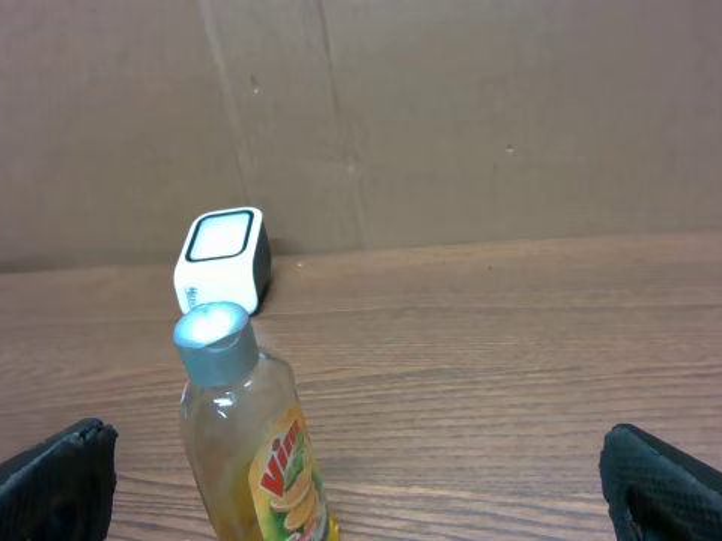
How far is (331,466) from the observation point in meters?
0.333

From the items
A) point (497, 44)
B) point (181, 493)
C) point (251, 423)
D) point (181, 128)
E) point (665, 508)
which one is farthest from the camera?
point (181, 128)

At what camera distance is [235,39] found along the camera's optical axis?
0.572 metres

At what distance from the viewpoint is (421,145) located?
582 millimetres

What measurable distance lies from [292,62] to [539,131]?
295 mm

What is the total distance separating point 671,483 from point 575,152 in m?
0.542

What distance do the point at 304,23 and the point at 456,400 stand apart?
0.438 m

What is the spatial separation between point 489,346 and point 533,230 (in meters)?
0.236

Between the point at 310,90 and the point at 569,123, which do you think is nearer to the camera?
the point at 569,123

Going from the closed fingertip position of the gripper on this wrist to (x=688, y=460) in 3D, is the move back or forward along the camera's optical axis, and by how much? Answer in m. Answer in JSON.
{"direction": "back", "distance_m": 0.020}

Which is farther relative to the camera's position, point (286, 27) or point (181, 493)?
point (286, 27)

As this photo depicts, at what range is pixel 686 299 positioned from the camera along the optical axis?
43.5 cm

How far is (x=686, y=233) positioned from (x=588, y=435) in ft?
1.171

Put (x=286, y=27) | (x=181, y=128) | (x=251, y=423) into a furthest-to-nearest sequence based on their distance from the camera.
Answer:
(x=181, y=128) → (x=286, y=27) → (x=251, y=423)

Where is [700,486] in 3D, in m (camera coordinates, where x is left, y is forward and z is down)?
(-0.048, 0.068, 0.031)

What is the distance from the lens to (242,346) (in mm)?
210

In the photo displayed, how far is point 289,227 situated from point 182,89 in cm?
21.9

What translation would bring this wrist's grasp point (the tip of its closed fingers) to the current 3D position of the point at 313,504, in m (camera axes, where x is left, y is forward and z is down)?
(0.025, 0.152, 0.084)

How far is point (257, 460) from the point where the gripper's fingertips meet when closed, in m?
0.140

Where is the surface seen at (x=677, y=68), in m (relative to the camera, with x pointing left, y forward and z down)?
(-0.325, 0.490, -0.208)

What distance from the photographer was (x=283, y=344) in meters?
0.480

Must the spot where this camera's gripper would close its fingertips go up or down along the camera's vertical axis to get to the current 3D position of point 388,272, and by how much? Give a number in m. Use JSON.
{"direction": "up", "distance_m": 0.032}

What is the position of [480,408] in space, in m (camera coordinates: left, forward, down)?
(-0.088, 0.358, 0.101)

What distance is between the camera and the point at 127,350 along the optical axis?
0.519 meters

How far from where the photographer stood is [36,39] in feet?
2.060

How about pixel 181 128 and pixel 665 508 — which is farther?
pixel 181 128

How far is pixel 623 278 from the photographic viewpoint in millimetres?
488
